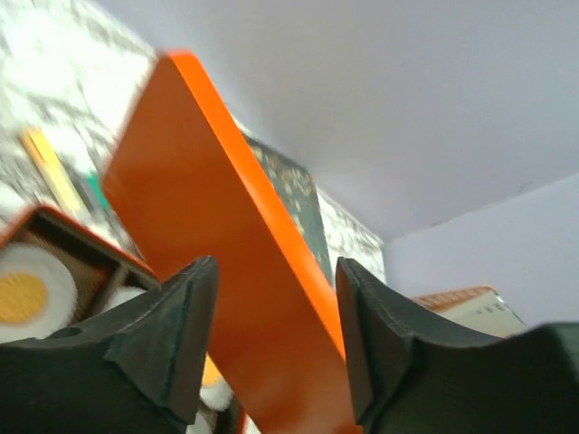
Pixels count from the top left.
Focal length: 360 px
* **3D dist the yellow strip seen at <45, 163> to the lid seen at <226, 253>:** 299mm
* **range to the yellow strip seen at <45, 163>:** 390mm
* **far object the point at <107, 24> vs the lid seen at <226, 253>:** the point at <107, 24>
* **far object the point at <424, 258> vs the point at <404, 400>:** the point at <424, 258>
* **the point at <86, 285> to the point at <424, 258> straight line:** 884mm
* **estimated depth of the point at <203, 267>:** 127mm
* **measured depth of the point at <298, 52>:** 613mm
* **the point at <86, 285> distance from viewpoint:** 382mm
